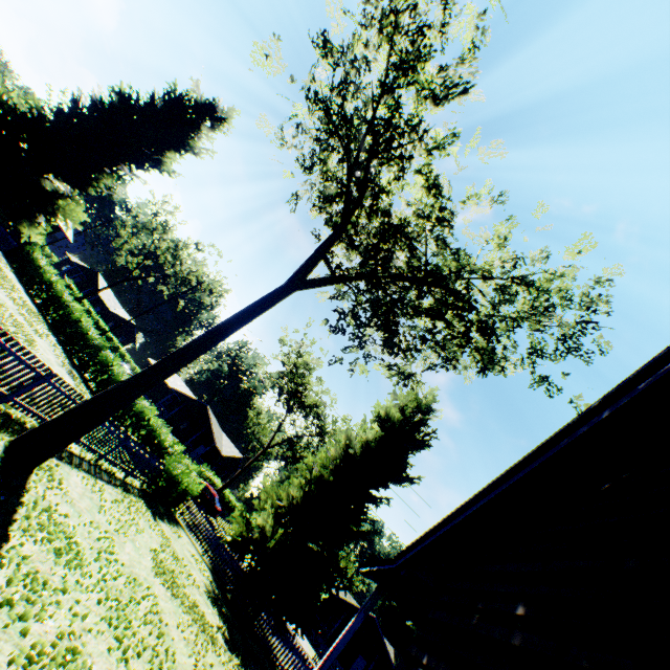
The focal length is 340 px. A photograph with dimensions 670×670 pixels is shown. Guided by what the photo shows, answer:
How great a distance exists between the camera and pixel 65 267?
72750 millimetres

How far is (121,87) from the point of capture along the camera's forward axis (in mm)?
24781

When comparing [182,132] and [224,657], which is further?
[182,132]

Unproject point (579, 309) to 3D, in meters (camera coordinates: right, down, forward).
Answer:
(11.10, -1.17, 15.22)

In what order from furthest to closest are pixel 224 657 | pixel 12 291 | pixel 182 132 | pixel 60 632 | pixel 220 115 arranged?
pixel 220 115 > pixel 182 132 > pixel 12 291 > pixel 224 657 > pixel 60 632

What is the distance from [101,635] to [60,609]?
104 centimetres

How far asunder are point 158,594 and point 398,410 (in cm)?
1624

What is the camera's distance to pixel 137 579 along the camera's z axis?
887 cm

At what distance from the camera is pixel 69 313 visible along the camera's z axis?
80.0 feet

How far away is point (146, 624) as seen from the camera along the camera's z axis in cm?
763

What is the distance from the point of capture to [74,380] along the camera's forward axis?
1855cm

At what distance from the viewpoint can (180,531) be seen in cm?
1698

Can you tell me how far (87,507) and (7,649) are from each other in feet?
18.3

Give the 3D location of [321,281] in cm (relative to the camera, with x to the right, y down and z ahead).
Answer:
(-48, -196, 1220)

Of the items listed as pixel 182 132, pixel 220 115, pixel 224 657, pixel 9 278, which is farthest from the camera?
pixel 220 115

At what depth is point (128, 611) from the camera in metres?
7.18

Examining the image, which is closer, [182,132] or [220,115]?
[182,132]

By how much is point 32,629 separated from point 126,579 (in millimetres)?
4004

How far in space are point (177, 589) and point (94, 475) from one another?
4.65 m

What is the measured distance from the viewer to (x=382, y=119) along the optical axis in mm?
9695

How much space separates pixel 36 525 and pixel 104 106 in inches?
1053

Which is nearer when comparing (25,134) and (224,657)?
(224,657)

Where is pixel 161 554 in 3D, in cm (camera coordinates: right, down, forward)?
(-619, 784, 1198)
